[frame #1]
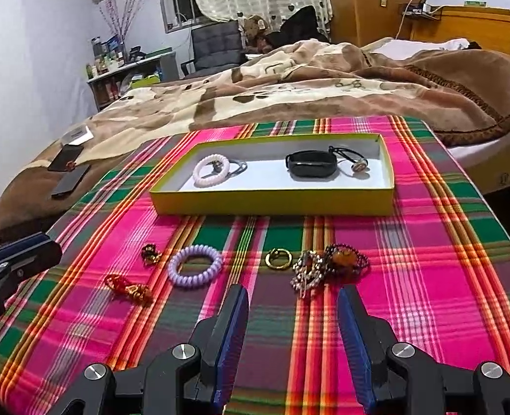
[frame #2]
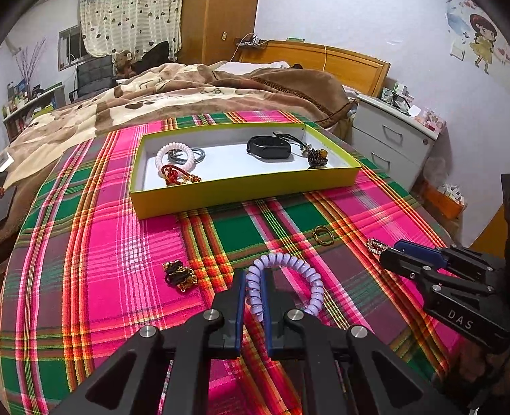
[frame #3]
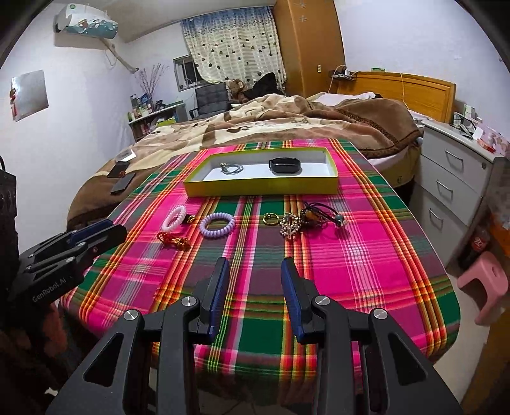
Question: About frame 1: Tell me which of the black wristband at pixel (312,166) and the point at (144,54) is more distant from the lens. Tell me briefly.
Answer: The point at (144,54) is the more distant one.

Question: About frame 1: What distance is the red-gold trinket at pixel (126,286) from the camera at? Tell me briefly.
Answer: 26.1 cm.

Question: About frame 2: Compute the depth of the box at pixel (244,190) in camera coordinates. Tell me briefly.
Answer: The camera is 21.1 cm from the box at pixel (244,190).

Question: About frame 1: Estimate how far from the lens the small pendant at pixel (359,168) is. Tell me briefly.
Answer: That's 36.0 cm.

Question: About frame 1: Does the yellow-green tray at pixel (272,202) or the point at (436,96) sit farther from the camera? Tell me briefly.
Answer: The point at (436,96), it's more distant.

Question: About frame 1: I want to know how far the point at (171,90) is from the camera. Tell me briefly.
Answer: Looks like 149.4 cm.

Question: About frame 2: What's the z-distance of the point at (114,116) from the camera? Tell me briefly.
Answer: The point at (114,116) sits about 60.1 cm away.

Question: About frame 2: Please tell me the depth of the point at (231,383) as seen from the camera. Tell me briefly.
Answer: Roughly 9.3 cm from the viewpoint.

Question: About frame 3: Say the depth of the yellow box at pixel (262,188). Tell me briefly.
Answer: 33.2 cm from the camera.

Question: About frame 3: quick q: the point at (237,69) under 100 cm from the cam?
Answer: Nope

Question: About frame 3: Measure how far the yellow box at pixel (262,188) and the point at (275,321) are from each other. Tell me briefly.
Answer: They're about 22.3 cm apart.

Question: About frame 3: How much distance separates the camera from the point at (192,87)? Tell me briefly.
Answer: Maybe 233.2 cm.

